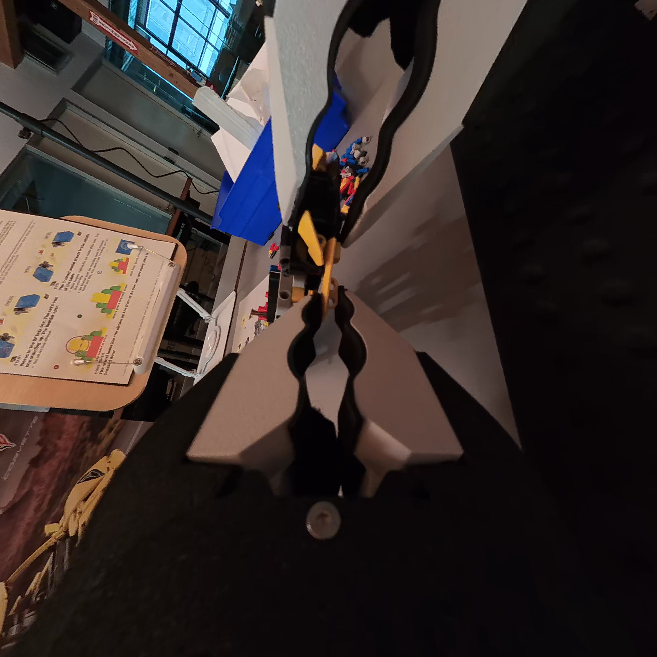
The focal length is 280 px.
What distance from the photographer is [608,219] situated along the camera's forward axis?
119mm

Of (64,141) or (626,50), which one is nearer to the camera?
(626,50)

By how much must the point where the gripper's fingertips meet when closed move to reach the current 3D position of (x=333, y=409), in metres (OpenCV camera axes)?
(0.004, 0.088, 0.098)

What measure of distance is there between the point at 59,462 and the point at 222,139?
61.3cm

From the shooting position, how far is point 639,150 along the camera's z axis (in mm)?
118

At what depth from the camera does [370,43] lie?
1.481 feet

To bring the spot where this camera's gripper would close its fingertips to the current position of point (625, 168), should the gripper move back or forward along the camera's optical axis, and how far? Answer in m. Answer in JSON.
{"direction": "back", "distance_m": 0.033}

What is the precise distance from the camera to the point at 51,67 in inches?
143.04

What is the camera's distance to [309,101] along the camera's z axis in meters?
0.092

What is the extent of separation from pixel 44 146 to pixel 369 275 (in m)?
5.287

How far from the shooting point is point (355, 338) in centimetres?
10.3

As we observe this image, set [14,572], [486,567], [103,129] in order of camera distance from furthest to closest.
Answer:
[103,129] → [14,572] → [486,567]

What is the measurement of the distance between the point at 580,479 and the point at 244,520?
0.401ft

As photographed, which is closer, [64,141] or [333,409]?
[333,409]

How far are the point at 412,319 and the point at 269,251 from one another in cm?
37.7

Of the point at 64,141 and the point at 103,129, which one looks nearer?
the point at 64,141

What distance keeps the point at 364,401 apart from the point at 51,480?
17.74 inches

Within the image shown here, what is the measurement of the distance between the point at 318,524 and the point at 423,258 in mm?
209

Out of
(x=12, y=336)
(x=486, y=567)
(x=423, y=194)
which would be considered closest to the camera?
(x=486, y=567)

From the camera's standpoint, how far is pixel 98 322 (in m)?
0.459

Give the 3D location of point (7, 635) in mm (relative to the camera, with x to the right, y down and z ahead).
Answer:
(-304, 291, 261)

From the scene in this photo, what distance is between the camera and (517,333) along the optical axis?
134 mm

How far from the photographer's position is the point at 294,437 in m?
0.071

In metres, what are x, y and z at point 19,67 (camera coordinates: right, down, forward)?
(-3.822, -3.225, 3.407)

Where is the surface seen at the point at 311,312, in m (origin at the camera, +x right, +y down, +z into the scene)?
(-0.008, -0.007, 0.123)

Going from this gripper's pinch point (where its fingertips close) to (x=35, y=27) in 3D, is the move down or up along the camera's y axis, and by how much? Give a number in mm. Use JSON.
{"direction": "up", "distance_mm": 3935}

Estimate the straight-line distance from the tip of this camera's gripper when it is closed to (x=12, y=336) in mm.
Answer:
551
